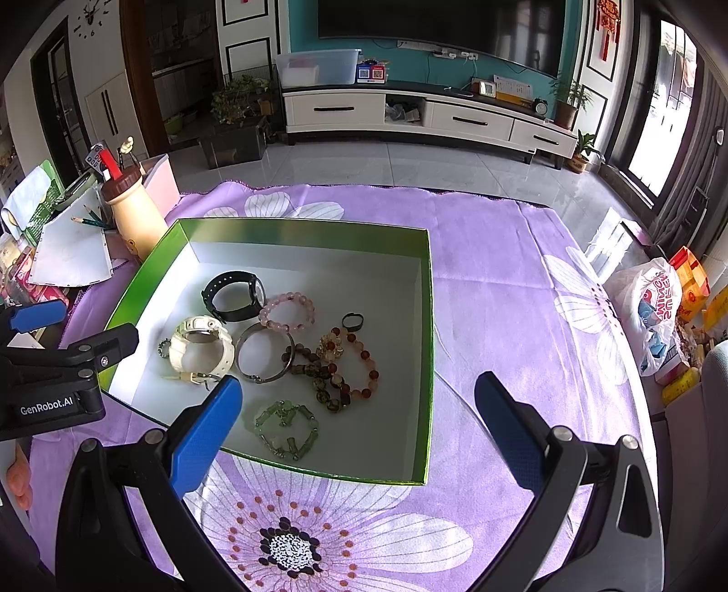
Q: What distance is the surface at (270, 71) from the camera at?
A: 135.9 centimeters
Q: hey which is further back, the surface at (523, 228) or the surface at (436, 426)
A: the surface at (523, 228)
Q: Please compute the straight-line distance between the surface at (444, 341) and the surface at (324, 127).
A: 165.6 centimeters
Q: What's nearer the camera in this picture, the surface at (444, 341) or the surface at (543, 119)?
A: the surface at (444, 341)
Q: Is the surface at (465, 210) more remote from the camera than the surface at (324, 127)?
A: nope
